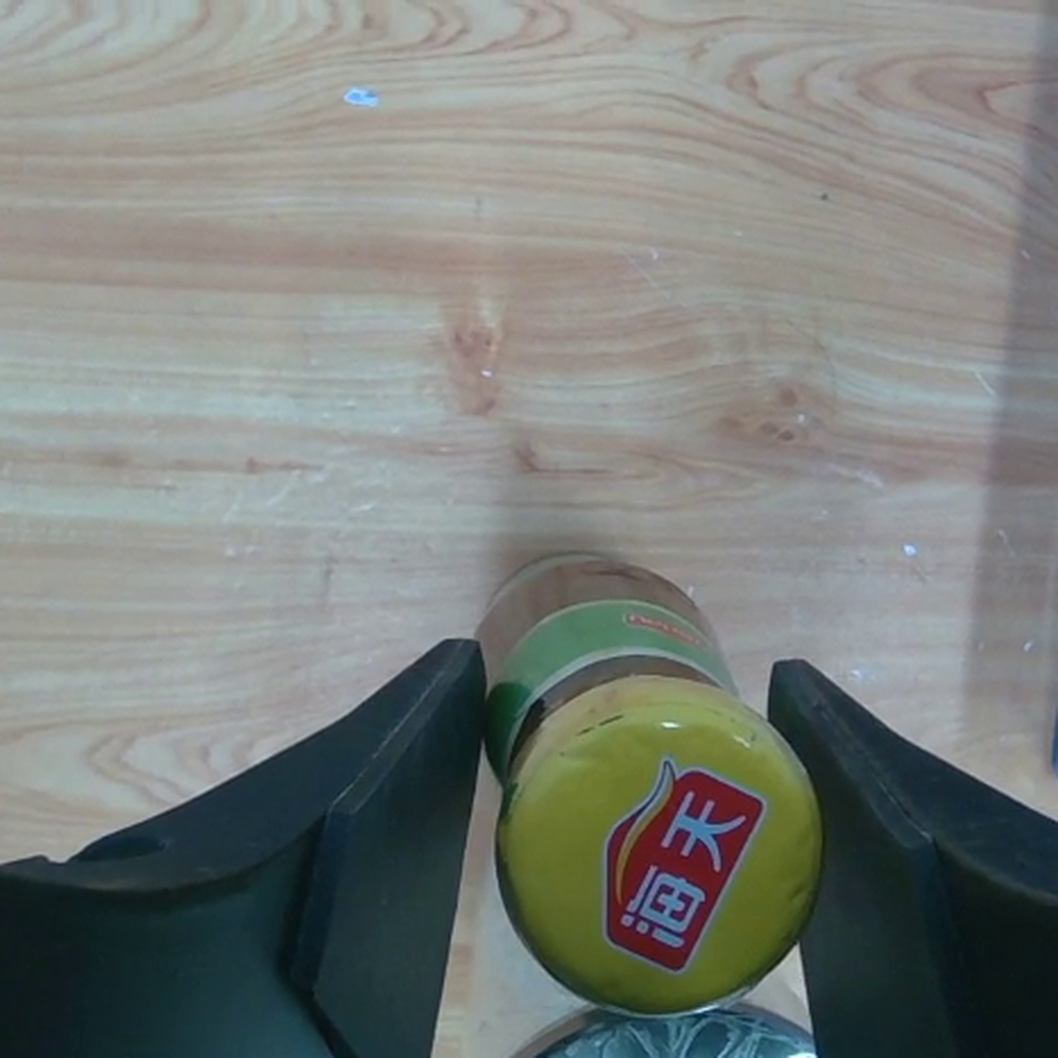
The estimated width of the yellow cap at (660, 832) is 3 centimeters.
